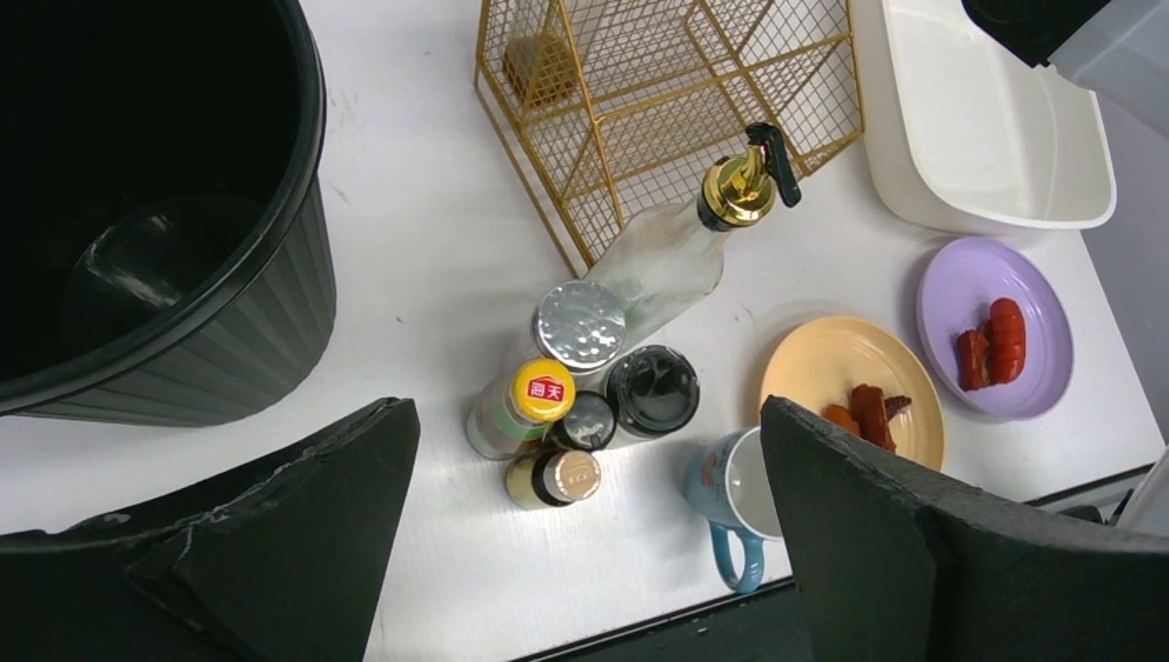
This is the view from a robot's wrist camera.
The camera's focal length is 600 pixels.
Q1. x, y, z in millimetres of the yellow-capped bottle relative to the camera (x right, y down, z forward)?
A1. -31, 32, 303

